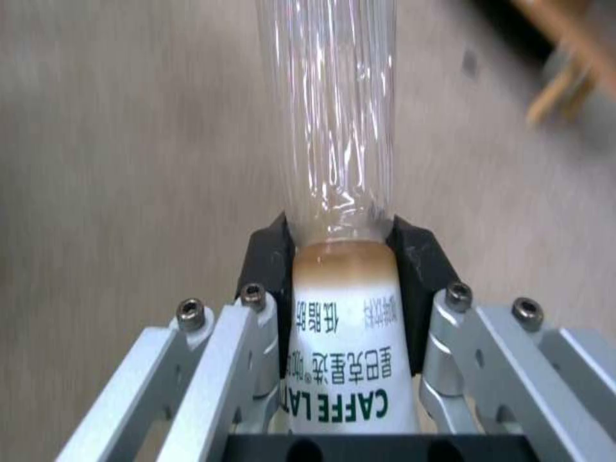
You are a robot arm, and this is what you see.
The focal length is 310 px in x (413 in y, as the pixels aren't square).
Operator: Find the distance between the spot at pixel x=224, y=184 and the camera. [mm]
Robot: approximately 416 mm
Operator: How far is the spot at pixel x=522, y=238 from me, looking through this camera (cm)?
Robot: approximately 58.7 cm
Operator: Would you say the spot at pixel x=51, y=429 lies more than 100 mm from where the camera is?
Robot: yes
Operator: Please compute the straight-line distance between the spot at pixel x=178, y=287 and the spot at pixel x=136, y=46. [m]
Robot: approximately 0.334 m
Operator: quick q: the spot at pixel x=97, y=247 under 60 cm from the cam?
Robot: yes
